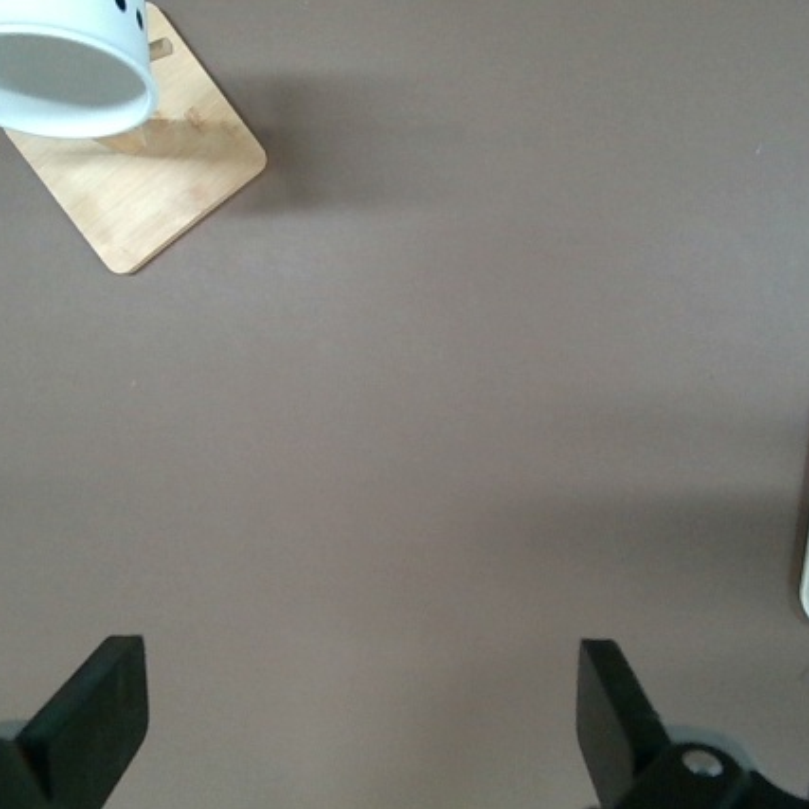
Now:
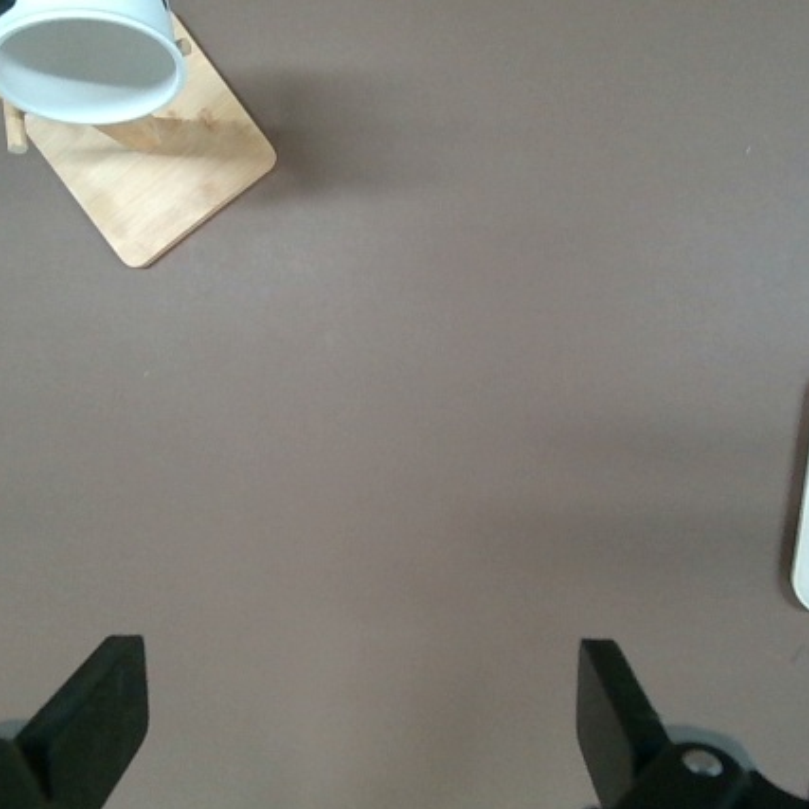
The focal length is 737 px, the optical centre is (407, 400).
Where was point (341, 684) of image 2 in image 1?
[337, 702]
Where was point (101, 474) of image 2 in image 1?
[88, 487]
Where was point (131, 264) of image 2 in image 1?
[117, 270]
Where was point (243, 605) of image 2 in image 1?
[236, 621]
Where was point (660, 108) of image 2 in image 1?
[667, 107]
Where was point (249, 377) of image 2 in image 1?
[240, 388]
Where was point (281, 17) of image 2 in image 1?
[271, 12]
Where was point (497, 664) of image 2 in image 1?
[497, 681]
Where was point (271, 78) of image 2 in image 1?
[262, 77]
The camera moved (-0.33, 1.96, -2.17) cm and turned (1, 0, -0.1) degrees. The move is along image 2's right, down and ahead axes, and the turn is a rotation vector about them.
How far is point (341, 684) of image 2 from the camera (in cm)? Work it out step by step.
In image 1: (337, 702)
Lens distortion: small
Corrected for the turn = (337, 702) rotated by (-1, 0, 0.1) degrees = (336, 717)
Shift in y = 717 - 684 = 33 px
Pixels from centre = 717 - 400 = 317 px
Depth = (focal length × move down - pixels from centre × move ahead) / shift = (737 × 1.96 - 317 × (-2.17)) / 33 = (1444.52 - (-687.89)) / 33 = 2132.41 / 33 = 64.6 cm
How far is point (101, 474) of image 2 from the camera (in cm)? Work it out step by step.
In image 1: (88, 487)
Lens distortion: small
Corrected for the turn = (88, 487) rotated by (-1, 0, 0.1) degrees = (87, 500)
Shift in y = 500 - 474 = 26 px
Pixels from centre = 500 - 400 = 100 px
Depth = (focal length × move down - pixels from centre × move ahead) / shift = (737 × 1.96 - 100 × (-2.17)) / 26 = (1444.52 - (-217)) / 26 = 1661.52 / 26 = 63.9 cm
